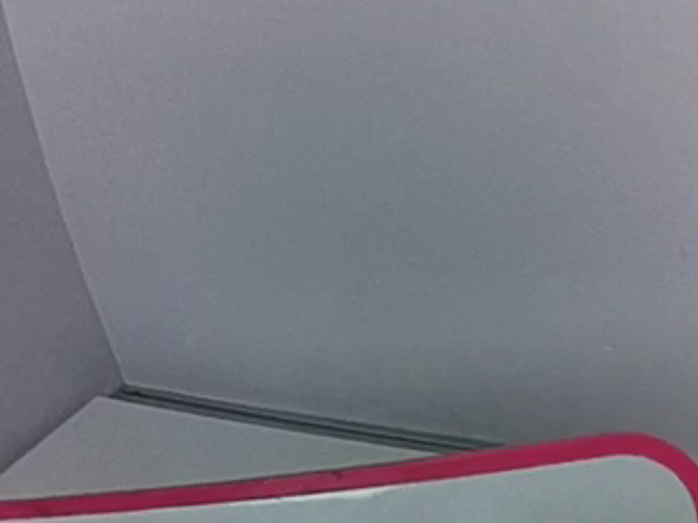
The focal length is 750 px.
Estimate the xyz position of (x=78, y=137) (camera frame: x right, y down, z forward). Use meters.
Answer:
(-0.293, -0.138, 0.774)

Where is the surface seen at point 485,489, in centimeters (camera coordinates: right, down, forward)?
(3.3, 5.7, 17.7)

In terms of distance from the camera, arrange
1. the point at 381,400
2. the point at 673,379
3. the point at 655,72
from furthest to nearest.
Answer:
1. the point at 381,400
2. the point at 673,379
3. the point at 655,72

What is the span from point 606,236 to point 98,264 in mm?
589

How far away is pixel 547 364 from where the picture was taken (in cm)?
56.6

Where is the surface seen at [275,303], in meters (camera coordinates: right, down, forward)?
(-0.070, 0.039, 0.707)

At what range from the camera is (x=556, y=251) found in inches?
20.59

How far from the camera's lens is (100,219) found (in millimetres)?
809

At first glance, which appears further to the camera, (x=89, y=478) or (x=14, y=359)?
(x=14, y=359)

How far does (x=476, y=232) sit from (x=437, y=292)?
0.068 metres

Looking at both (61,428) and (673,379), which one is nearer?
(673,379)

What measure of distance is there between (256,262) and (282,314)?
5.5cm

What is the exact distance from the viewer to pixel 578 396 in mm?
562

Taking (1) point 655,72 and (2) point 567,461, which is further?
(1) point 655,72

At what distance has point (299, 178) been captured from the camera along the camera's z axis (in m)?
0.627

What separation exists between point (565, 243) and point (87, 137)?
20.19 inches

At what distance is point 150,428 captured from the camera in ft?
2.497

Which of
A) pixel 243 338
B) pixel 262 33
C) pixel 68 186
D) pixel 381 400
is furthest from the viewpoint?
pixel 68 186

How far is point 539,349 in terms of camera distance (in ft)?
1.854

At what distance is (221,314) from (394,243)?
0.240 m

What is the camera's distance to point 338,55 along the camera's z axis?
0.558m

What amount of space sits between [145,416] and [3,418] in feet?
0.582

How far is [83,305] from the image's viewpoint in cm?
89.2
